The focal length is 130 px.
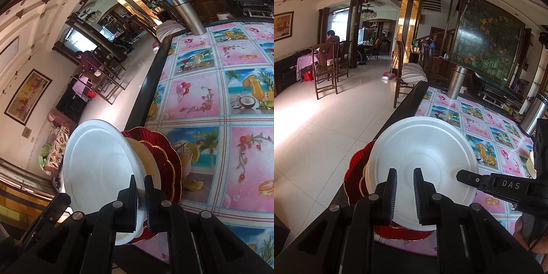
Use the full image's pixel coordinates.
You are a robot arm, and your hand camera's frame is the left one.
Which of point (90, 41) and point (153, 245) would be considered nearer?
point (153, 245)

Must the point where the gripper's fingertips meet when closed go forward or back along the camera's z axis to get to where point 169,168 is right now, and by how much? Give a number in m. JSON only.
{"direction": "forward", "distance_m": 0.060}

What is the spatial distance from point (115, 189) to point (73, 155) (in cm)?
8.2

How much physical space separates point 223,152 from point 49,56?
5688 mm

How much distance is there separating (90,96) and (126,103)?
82.48 inches

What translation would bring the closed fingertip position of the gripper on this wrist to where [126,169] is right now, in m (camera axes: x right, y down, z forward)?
(-0.019, -0.001, 0.045)

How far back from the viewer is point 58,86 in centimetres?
380.2

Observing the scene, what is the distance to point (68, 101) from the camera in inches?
144.25

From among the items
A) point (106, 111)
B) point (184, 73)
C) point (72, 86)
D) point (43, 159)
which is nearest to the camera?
point (184, 73)

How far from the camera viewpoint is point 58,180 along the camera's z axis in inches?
111.30

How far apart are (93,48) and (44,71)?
6.447 feet

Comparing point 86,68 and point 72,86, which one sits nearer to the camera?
point 86,68

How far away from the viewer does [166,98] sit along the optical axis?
1.008 ft

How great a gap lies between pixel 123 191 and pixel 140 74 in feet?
8.430

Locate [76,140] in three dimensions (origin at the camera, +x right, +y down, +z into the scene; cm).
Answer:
(-8.6, 0.4, 17.0)

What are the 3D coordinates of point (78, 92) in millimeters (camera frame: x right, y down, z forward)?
(-1743, -1352, 3430)

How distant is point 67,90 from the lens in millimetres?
3729

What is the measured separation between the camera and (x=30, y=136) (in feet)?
10.210

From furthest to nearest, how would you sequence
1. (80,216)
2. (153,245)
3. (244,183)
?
(153,245)
(244,183)
(80,216)

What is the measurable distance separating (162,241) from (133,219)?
14.8 centimetres

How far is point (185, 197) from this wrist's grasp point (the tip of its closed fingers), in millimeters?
96

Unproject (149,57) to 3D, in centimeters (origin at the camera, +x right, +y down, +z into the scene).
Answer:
(26.0, -178.0, 251.5)

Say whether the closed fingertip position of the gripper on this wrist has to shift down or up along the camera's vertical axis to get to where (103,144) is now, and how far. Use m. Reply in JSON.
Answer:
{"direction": "up", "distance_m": 0.034}

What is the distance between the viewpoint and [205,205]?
0.478 ft

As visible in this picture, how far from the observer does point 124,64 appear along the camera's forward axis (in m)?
3.428

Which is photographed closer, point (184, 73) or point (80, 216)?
point (80, 216)

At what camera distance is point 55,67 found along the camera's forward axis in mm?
3625
